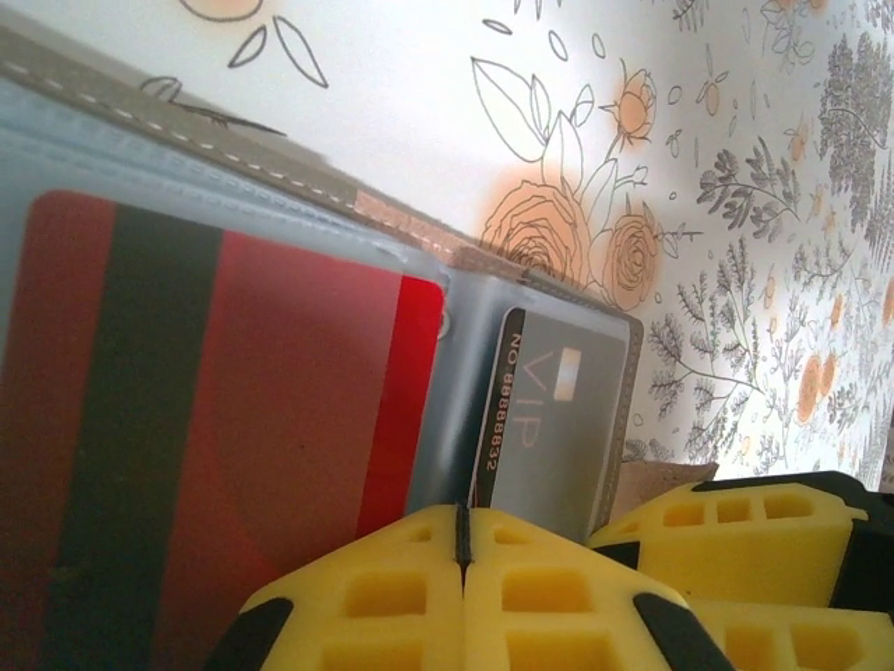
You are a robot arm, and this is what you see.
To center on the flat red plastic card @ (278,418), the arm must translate left.
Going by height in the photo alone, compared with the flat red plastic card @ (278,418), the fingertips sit lower.
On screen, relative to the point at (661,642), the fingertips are higher.
